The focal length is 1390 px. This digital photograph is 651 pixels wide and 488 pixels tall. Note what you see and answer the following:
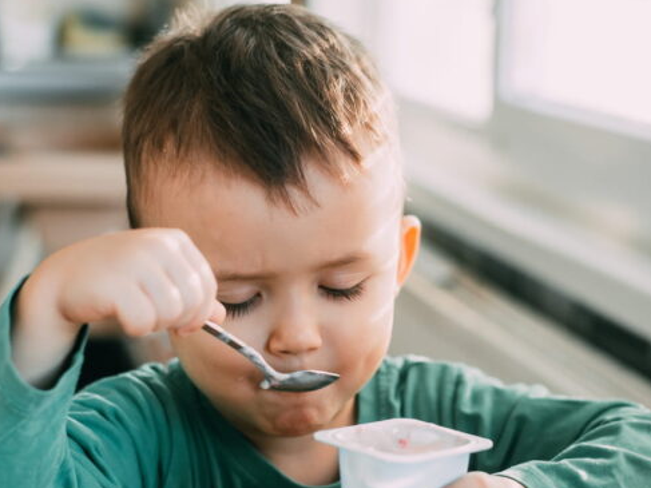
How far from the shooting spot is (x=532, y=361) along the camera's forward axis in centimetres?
158

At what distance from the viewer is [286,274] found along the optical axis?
0.92m

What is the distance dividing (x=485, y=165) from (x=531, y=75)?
31 cm

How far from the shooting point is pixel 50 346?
0.78 meters

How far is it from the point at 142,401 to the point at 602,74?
3.66ft

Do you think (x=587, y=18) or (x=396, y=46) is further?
(x=396, y=46)

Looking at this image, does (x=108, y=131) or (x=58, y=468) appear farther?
(x=108, y=131)

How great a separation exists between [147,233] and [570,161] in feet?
4.31

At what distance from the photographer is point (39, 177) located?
2.55m

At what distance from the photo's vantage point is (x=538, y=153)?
2.13 m

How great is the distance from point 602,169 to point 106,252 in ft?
4.02

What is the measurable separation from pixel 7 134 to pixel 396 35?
0.89m

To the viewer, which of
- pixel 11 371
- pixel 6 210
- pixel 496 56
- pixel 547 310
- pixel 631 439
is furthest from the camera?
pixel 6 210

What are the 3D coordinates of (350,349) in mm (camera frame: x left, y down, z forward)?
(-18, 74, 970)

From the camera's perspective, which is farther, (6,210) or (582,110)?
(6,210)

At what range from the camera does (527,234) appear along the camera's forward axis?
1892mm

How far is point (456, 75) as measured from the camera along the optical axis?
2.71 metres

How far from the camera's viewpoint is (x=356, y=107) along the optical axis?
0.99 meters

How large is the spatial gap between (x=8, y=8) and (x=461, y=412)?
321cm

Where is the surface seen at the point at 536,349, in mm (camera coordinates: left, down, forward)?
(-250, 125, 1634)

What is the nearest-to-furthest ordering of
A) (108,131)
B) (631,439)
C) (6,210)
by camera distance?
(631,439)
(108,131)
(6,210)

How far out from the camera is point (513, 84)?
2298 mm

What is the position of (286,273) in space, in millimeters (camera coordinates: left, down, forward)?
(26, 20, 923)
